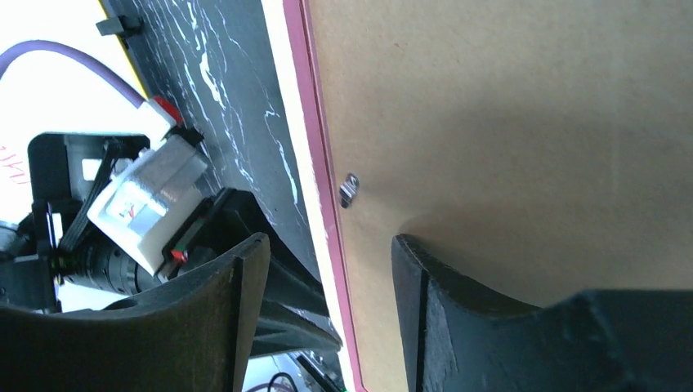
From the viewpoint, the surface at [135, 80] is farther than the surface at [516, 251] by approximately 10.4 inches.
The camera depth at the surface at [62, 84] is 14.5 inches.
As for the surface at [115, 224] and the surface at [137, 153], the farther away is the surface at [137, 153].
Measured from the camera, the surface at [65, 224] is 9.2 inches away.
Seen from the camera, the surface at [235, 331] lies at a depth of 4.0 inches.
Straight-line distance, the surface at [65, 224] to the surface at [137, 153]: 2.6 inches.
The surface at [135, 80] and the surface at [235, 331] are 14.6 inches apart.
Going straight from the surface at [62, 84] to the surface at [115, 224] covers 12.0 inches.
